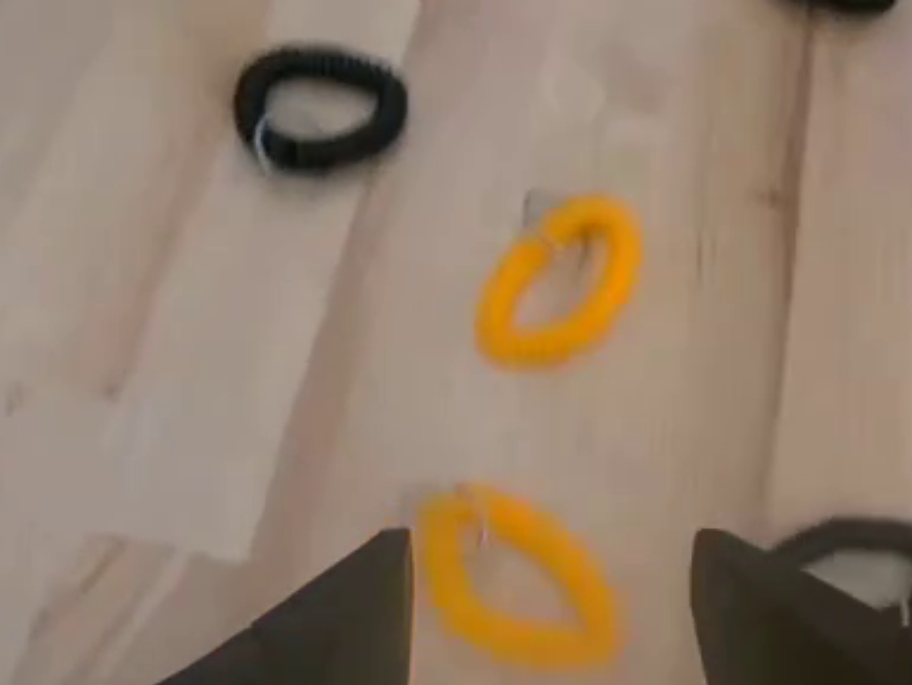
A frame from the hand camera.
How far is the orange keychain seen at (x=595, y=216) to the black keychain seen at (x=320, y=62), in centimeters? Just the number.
10
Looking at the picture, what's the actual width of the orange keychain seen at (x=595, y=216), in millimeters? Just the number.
38
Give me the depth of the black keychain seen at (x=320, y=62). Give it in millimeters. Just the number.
242
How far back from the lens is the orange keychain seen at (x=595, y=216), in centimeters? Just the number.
24
